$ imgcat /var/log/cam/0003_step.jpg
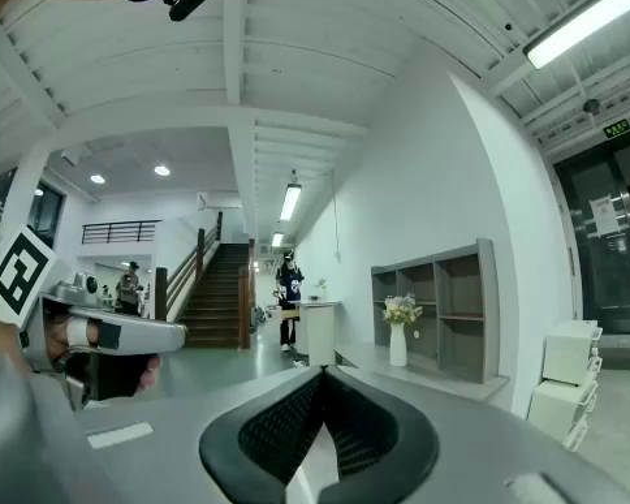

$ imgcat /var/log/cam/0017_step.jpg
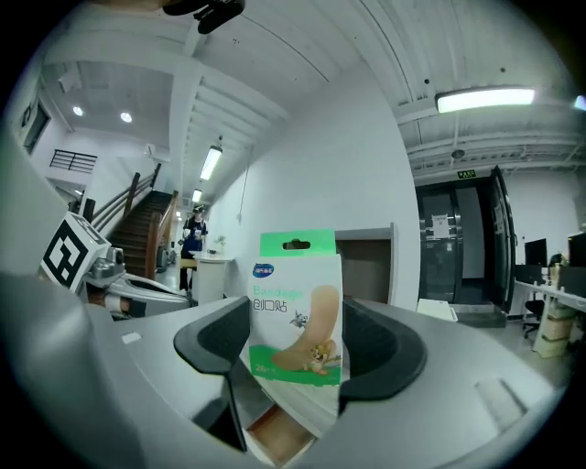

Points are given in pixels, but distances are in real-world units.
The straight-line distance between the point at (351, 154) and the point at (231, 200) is 2.17 m.
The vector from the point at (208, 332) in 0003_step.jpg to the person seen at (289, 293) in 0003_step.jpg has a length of 1.73 m.
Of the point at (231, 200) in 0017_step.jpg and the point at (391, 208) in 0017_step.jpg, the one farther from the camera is the point at (231, 200) in 0017_step.jpg.
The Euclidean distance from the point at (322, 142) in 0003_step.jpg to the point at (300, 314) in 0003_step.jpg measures 2.18 m.
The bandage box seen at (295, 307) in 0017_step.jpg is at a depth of 0.09 m.
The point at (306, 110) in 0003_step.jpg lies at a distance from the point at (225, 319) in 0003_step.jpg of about 3.42 m.
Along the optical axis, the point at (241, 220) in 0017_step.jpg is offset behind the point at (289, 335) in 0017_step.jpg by 1.71 m.
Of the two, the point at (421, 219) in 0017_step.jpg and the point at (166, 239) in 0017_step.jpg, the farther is the point at (166, 239) in 0017_step.jpg.
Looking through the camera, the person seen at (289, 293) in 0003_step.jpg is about 2.66 m away.
